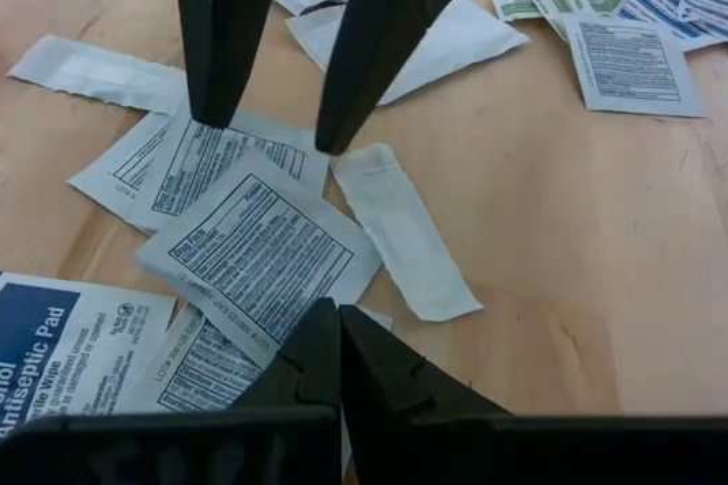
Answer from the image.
Q: A tool is carried from the plain narrow oblong packet at pixel (384, 200) straight over to the white paper packet at pixel (67, 65). Does it head left or right in the picture?
A: left
Q: Of the plain narrow oblong packet at pixel (384, 200) or the white paper packet at pixel (67, 65), which one would someone be wrong to call the one on the right in this photo?
A: the white paper packet
